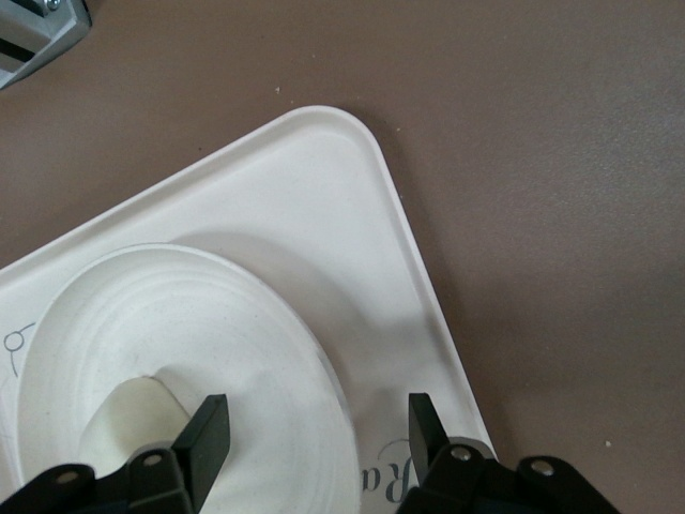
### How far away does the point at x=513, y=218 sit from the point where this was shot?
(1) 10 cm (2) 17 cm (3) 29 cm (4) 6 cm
2

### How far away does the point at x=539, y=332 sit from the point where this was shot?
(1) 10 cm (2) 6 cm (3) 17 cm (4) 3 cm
3

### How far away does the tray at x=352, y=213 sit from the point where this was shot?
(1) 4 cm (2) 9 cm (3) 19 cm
3

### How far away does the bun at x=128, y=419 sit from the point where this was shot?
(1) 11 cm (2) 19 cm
2

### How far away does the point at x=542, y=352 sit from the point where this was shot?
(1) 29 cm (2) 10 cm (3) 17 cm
3

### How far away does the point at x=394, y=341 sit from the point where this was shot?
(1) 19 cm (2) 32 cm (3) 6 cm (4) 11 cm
1

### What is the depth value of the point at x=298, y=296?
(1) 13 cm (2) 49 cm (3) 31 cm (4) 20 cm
4

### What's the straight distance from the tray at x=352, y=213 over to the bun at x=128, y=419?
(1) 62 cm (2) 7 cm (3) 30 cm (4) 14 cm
4

